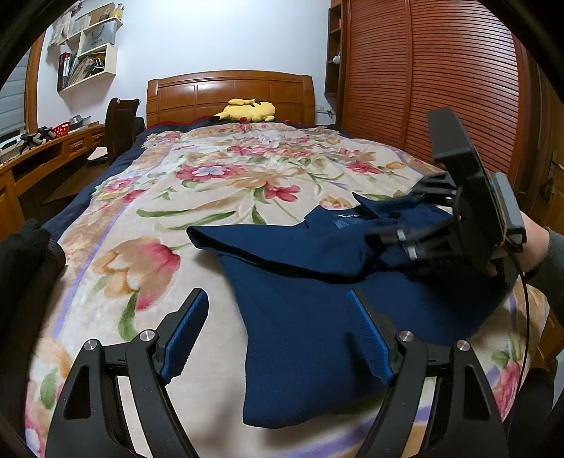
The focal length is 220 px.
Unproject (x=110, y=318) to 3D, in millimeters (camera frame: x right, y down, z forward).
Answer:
(-192, 94, 187)

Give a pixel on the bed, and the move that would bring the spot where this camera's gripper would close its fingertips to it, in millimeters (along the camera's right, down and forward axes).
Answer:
(116, 282), offset (-216, 25, 105)

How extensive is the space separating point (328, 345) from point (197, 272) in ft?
0.622

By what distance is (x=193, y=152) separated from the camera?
836 mm

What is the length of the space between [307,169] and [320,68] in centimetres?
166.8

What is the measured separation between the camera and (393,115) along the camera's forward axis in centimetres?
101.3

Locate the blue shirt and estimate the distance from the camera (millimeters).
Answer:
[317, 317], 169 millimeters

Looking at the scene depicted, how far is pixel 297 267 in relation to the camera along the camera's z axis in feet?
0.702

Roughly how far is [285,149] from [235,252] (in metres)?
0.765

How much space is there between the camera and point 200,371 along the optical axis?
160 mm

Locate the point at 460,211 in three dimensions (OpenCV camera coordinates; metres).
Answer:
(0.161, -0.023, 0.138)

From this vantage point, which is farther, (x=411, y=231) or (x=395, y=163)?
(x=395, y=163)

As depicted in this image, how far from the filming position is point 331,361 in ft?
0.433

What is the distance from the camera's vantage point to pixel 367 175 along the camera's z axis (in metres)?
0.628

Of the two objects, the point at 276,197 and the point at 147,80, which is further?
the point at 147,80

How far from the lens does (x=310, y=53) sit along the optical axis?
144.5 centimetres

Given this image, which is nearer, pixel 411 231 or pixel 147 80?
pixel 411 231

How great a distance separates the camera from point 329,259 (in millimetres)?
210

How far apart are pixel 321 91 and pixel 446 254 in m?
2.112
